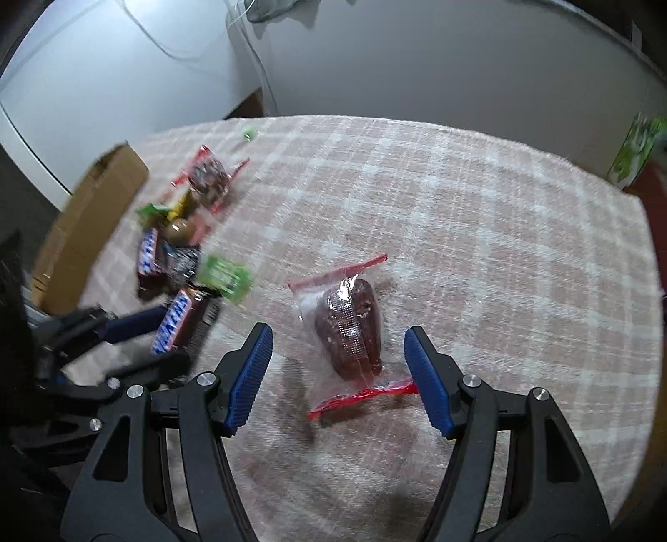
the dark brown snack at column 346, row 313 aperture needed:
2.9cm
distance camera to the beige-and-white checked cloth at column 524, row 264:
13.1cm
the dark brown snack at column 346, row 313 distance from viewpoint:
11.6cm
